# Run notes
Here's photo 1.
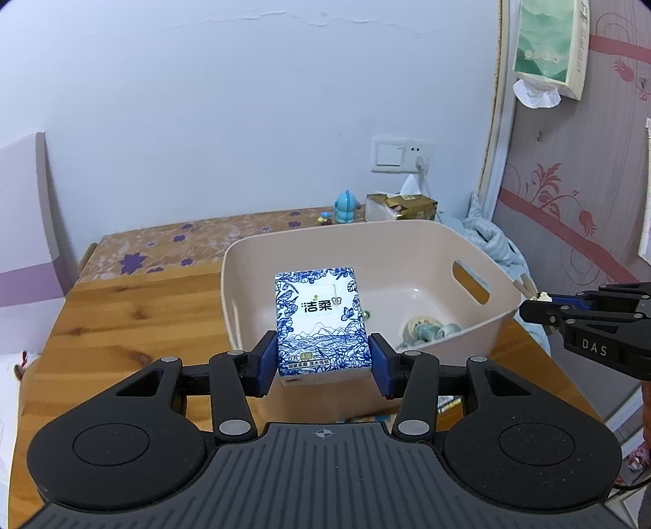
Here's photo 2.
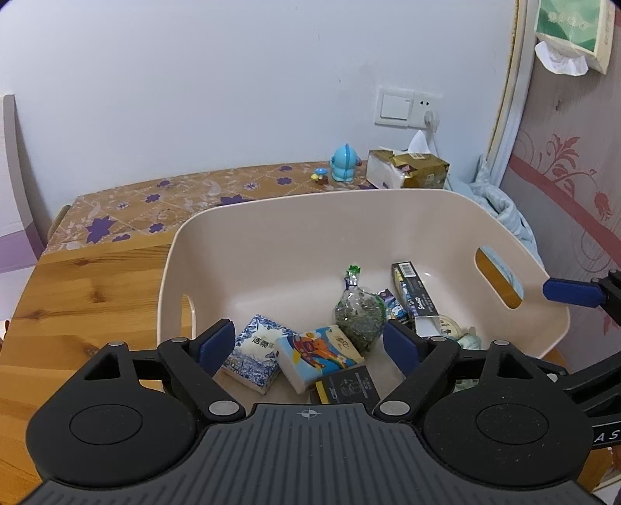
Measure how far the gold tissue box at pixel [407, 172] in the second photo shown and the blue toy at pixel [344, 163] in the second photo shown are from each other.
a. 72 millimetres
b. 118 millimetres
b
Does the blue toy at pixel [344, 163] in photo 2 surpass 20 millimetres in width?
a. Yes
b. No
a
